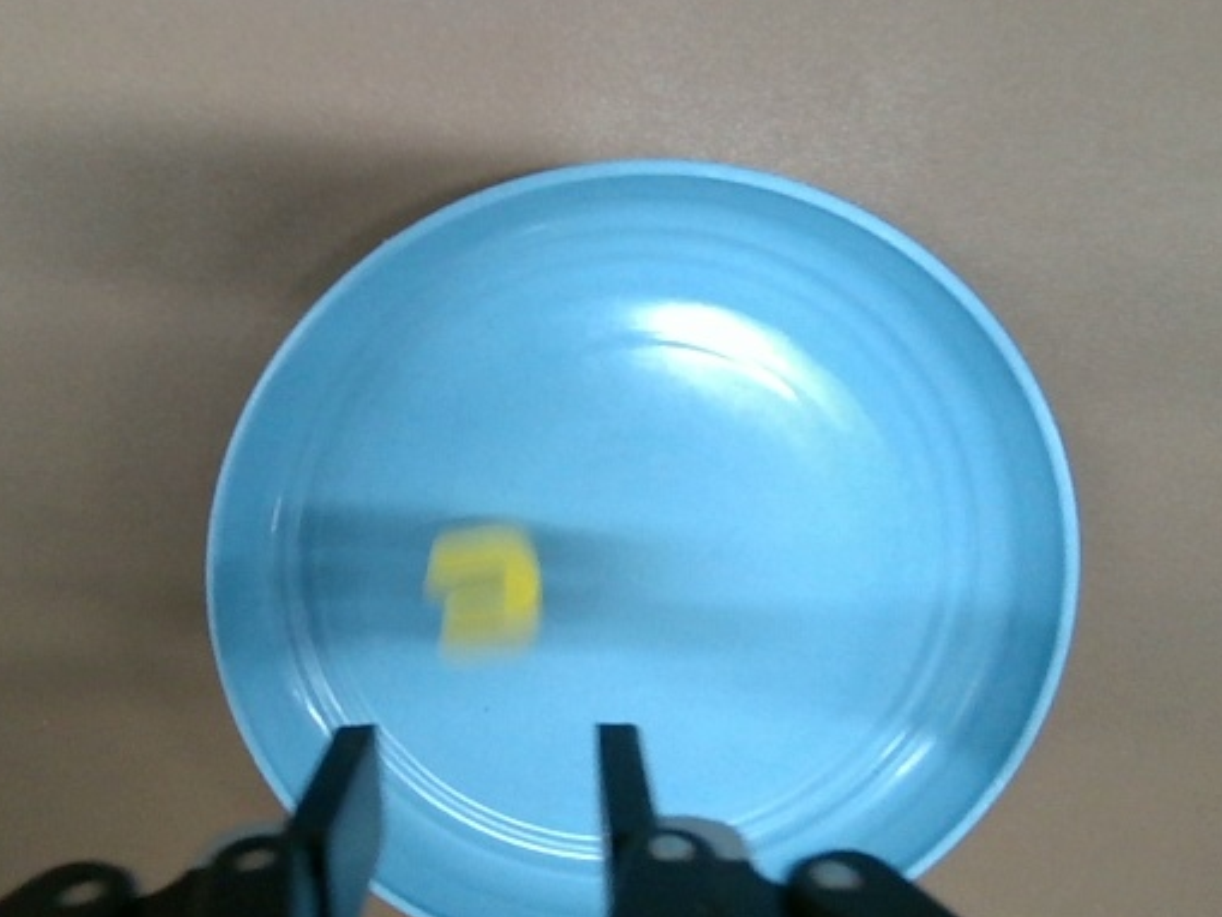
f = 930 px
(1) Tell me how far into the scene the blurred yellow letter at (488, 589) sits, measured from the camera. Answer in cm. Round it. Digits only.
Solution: 22
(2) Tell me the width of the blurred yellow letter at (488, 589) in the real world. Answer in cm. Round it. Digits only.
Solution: 3
